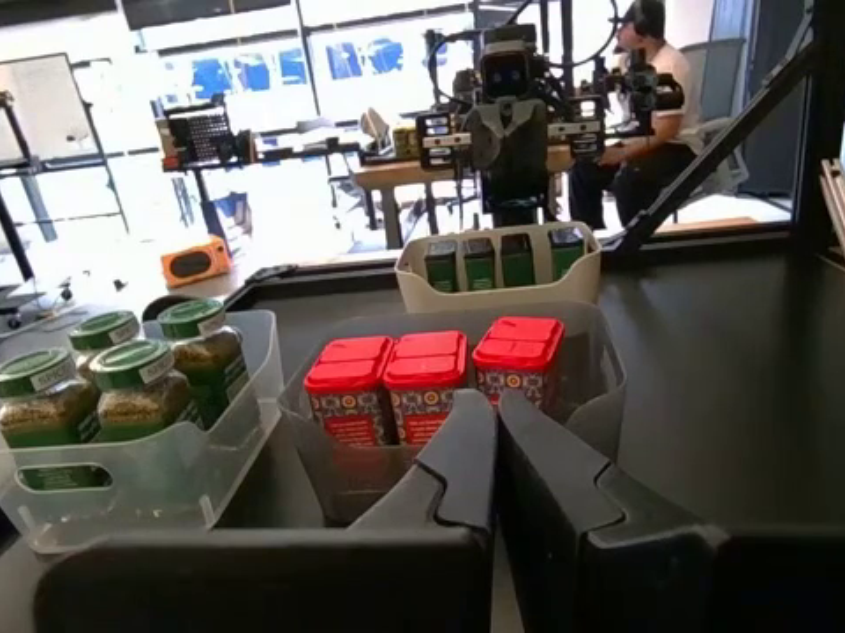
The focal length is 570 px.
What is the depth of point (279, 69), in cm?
368.7
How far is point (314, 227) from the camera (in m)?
3.708
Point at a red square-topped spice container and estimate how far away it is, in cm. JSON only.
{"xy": [425, 371], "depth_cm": 33.9}
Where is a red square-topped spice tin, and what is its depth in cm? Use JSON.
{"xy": [514, 352], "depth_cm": 33.6}
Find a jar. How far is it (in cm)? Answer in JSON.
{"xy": [206, 341], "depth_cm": 40.6}
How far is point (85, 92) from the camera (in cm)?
365.8
